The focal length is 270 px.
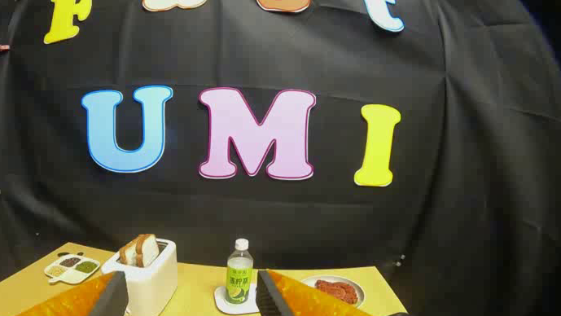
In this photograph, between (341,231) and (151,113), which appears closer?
(151,113)

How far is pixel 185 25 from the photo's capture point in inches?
28.67

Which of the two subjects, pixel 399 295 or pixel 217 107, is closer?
pixel 217 107

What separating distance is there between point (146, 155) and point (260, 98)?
41.1cm

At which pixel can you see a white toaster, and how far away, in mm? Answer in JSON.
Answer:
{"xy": [146, 278], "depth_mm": 430}

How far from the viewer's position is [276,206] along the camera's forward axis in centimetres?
83.0

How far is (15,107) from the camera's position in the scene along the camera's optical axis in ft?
2.135

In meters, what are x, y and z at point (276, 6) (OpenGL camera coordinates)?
(0.031, 0.570, -0.761)

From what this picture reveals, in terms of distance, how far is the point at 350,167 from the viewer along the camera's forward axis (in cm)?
84.5

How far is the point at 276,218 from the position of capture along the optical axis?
835 mm

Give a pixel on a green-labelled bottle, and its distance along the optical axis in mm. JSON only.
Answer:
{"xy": [240, 276], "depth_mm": 545}

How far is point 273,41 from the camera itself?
773 millimetres

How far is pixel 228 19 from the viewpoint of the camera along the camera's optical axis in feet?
2.444

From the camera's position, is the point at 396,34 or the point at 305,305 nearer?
the point at 305,305

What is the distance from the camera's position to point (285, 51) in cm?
78.1

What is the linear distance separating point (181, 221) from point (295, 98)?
0.575 meters

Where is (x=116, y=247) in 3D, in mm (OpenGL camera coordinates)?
(-570, -375, -778)

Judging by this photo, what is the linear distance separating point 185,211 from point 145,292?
0.392 m

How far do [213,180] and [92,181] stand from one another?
1.416ft
